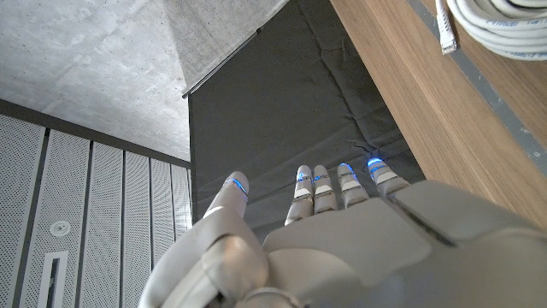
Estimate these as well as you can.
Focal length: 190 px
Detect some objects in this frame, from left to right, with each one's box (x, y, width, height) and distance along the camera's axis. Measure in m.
- black fabric screen: [191, 0, 234, 240], 0.754 m
- white ethernet cable: [436, 0, 21, 55], 0.221 m

